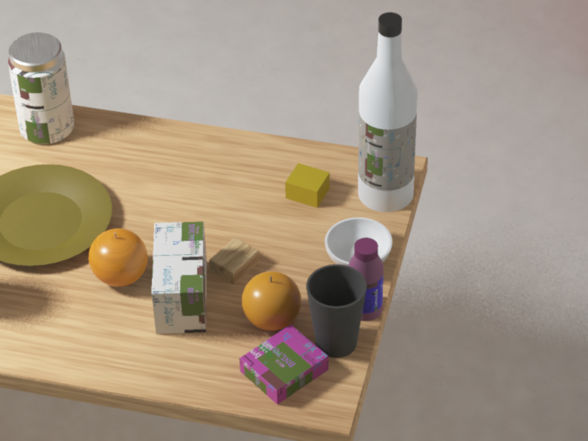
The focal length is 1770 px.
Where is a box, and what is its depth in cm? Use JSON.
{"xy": [284, 364], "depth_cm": 218.7}
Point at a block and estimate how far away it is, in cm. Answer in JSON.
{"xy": [307, 185], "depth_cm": 241.0}
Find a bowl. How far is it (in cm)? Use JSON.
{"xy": [350, 232], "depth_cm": 236.8}
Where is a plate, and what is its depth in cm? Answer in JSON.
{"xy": [50, 213], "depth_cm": 241.8}
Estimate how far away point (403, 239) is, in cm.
237.6
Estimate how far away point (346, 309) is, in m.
2.152
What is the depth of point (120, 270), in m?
2.277
